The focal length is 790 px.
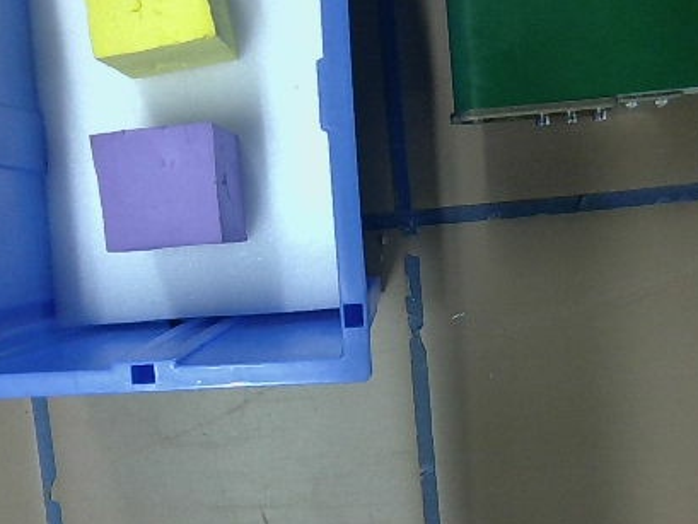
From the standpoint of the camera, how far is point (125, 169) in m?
0.40

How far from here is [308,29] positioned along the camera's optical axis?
44.6 cm

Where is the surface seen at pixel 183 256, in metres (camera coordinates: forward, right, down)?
(0.458, -0.095, -0.003)

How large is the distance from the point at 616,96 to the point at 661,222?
0.342ft

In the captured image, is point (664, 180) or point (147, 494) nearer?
point (664, 180)

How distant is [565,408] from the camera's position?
0.48 metres

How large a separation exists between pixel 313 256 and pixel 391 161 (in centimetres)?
7.9

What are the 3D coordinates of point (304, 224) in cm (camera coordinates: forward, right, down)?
(45.1, -2.5, -2.1)

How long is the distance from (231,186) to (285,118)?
5.4 cm

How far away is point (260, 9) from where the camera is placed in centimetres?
44.8

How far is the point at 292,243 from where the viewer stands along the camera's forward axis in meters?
0.45

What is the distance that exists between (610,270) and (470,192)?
9.6 cm

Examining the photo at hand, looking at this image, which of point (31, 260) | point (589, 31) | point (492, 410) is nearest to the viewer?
point (589, 31)

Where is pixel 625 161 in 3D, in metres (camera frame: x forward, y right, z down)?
(0.465, 0.163, -0.059)

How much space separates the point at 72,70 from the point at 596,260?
32.4 centimetres

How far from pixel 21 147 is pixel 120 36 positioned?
0.295 ft

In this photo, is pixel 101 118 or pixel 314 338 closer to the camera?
pixel 314 338

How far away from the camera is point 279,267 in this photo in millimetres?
452

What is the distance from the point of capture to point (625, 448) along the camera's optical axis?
18.67 inches

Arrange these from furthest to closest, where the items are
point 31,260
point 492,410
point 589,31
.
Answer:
point 492,410, point 31,260, point 589,31

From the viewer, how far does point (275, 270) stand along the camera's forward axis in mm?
453

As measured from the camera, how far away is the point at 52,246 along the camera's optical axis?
0.46 meters
